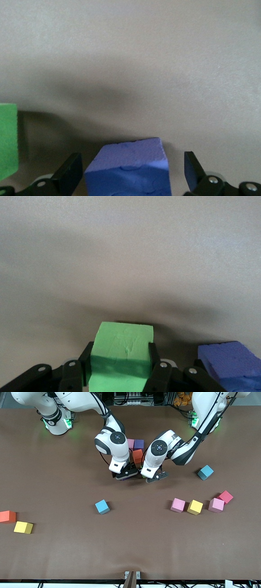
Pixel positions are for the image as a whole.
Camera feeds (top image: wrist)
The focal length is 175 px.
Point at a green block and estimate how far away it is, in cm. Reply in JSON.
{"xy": [8, 144], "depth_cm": 14.9}
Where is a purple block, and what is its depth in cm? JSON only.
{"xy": [131, 173], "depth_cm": 11.8}
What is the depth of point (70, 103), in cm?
17.7
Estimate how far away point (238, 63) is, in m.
0.17
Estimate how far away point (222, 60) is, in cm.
17.5
